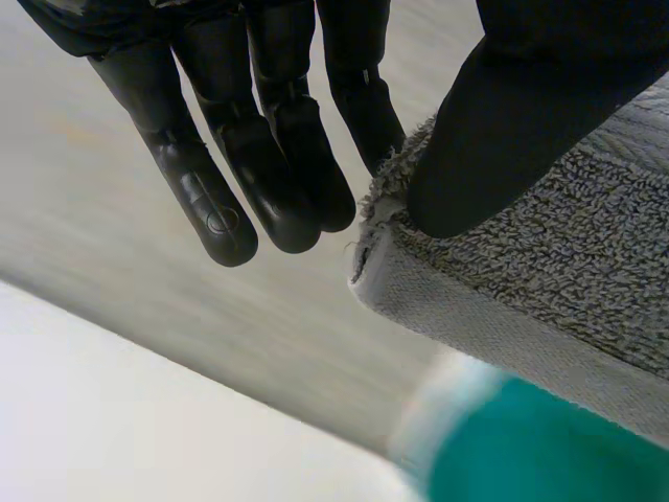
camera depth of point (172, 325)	56.7 cm.
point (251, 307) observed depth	57.2 cm.
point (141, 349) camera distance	55.0 cm.
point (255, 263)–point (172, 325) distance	14.5 cm.
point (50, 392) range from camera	43.5 cm.
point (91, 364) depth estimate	49.2 cm.
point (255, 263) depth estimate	56.1 cm.
